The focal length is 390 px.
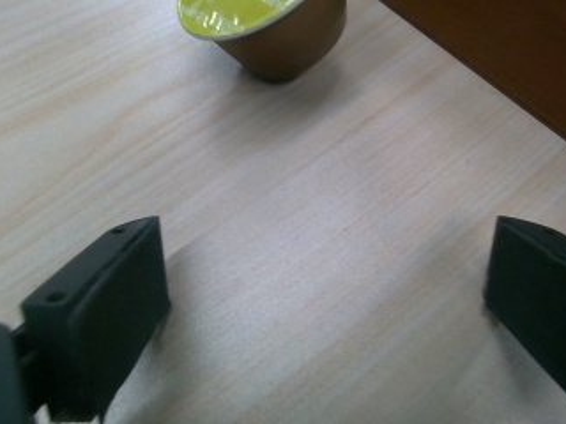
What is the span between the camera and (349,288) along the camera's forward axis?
10.6 centimetres

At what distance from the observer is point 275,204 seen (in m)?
0.117

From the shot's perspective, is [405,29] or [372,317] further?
[405,29]

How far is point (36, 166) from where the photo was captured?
0.404 ft

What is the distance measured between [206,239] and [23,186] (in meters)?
0.061

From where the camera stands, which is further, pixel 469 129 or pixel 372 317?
pixel 469 129

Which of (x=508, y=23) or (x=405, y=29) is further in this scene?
(x=405, y=29)

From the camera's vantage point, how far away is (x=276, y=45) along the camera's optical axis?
109mm

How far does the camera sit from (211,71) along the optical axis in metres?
0.139

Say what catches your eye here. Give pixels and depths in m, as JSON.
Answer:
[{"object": "yellow cup", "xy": [266, 30], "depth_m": 0.102}]

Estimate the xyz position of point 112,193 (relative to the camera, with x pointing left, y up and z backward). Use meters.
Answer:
(0.053, 0.006, -0.119)

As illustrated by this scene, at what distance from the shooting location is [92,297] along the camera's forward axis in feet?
0.205

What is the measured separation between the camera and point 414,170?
0.396 ft

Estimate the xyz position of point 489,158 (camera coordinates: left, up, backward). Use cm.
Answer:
(-6.6, 1.7, -12.1)

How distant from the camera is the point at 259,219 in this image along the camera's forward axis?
0.115 metres

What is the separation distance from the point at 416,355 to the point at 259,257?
49 millimetres

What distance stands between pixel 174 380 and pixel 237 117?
83 millimetres
